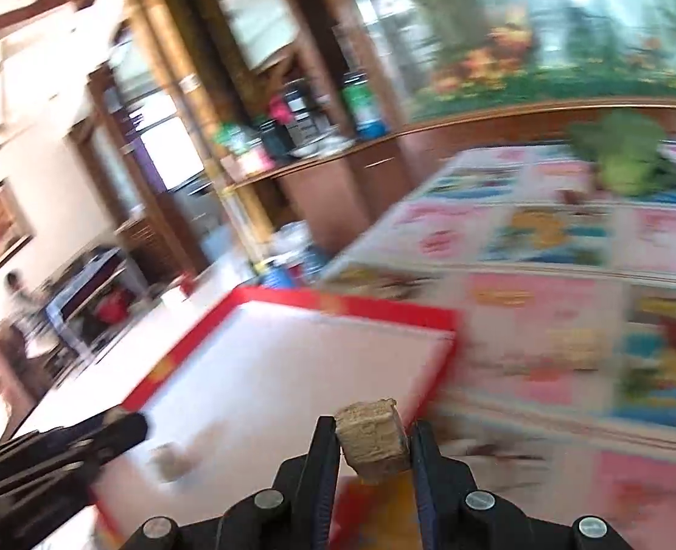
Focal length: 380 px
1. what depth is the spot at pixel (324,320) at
It's 31.6 centimeters away.
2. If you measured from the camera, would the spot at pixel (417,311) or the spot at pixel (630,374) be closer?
The closer one is the spot at pixel (630,374).
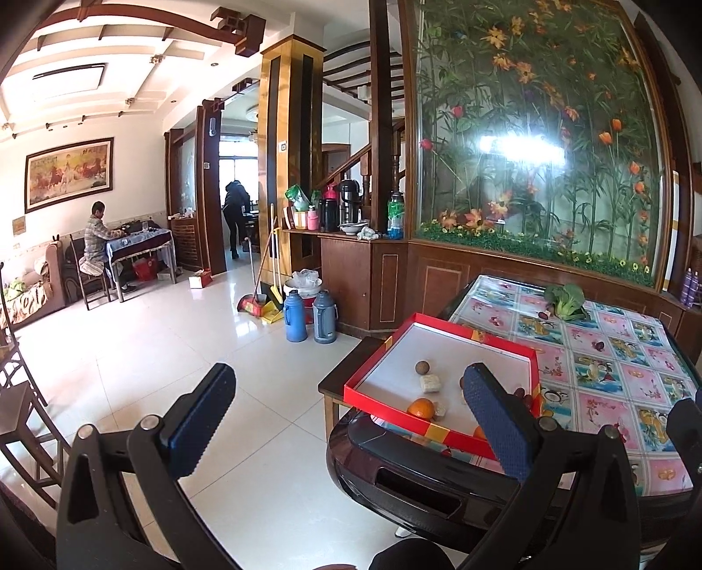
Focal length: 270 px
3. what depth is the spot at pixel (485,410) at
It's 7.7 centimeters away.
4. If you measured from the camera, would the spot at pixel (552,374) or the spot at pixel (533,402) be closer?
The closer one is the spot at pixel (533,402).
